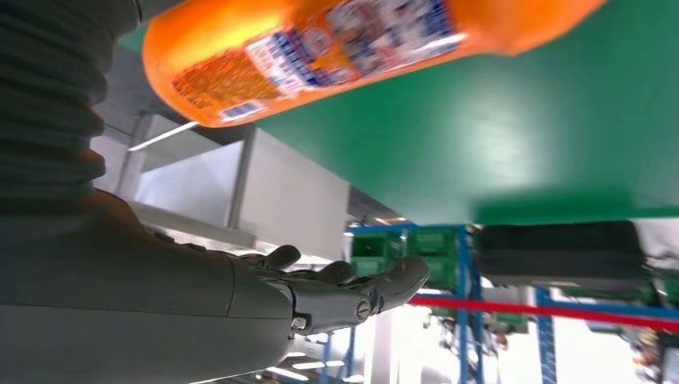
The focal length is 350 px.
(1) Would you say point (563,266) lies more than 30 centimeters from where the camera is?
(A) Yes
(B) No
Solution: A
